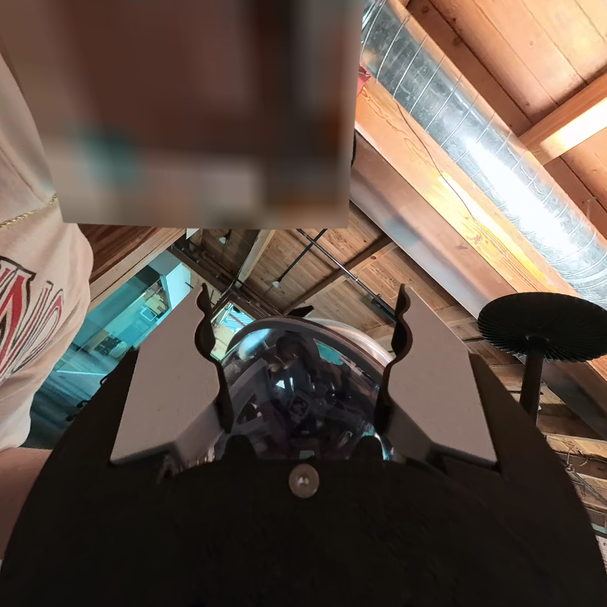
Need depth of the surface at (589, 40) from the camera. (in m)
1.36 m.

what's the real distance the surface at (356, 379) to the surface at (449, 419)
(in m)
0.08 m.

Where along the depth axis is the surface at (449, 419), counting from the camera in m?
0.06 m.

Please tell me whether the surface at (504, 79) or the surface at (539, 23) is farther from the camera.
The surface at (504, 79).

